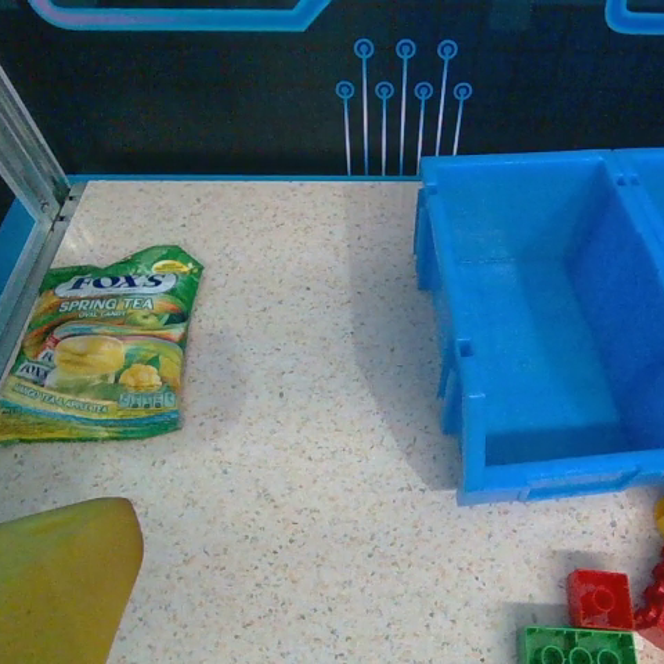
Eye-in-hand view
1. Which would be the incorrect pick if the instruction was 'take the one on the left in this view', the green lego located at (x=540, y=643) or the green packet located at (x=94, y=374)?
the green lego
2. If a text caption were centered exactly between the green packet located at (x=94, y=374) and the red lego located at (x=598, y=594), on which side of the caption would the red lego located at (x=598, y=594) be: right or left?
right
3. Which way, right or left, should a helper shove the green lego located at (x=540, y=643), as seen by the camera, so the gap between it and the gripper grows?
right
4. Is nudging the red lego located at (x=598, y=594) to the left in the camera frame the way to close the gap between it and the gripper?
yes
